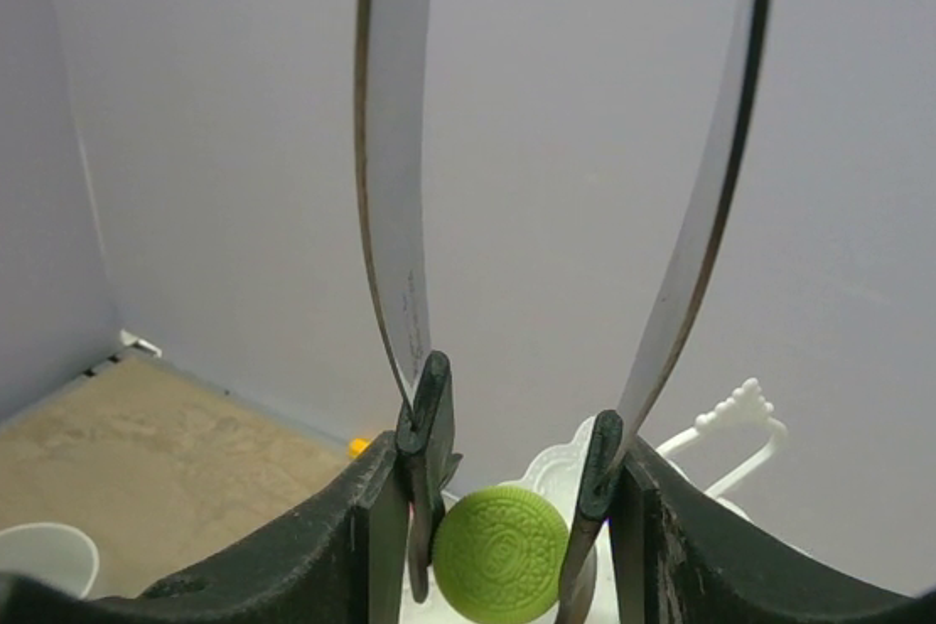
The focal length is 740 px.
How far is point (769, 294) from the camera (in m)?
0.46
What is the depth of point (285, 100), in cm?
54.9
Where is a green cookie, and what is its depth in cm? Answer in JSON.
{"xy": [501, 535], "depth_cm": 13.0}
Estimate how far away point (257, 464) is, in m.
0.65
